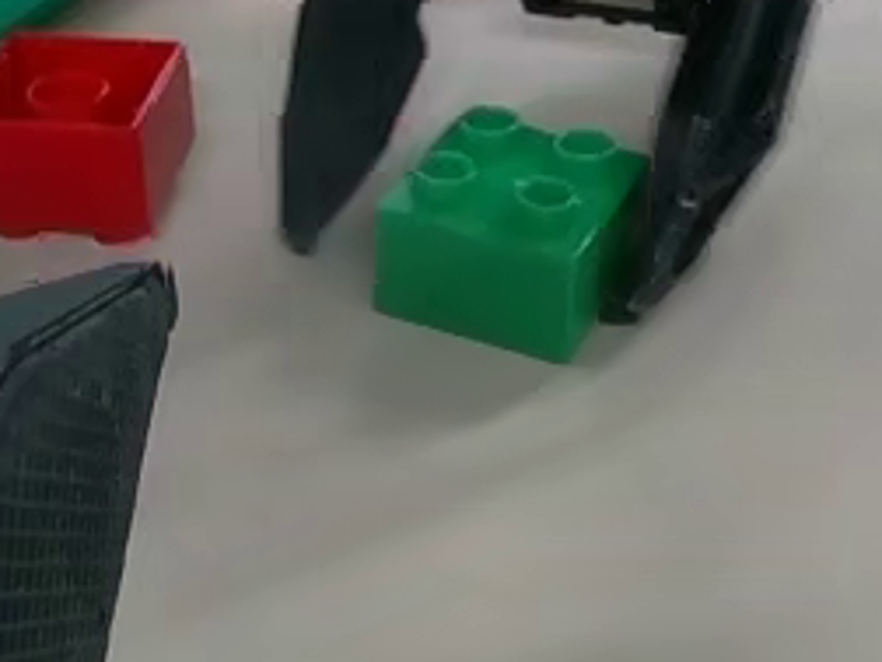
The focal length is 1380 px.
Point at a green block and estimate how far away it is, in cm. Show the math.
Location: (498, 236)
Endpoints: (391, 195), (610, 257)
Size in the image = sqrt((610 - 391)^2 + (257 - 195)^2) = 228 px
Real size: about 3.4 cm
Depth = focal length * real size / size in the image = 1380 * 3.4 / 228 = 20.6 cm
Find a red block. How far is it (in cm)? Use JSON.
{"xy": [64, 138], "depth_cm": 21.3}
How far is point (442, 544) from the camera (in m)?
0.175
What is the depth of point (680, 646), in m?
0.162
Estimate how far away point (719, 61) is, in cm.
21.4
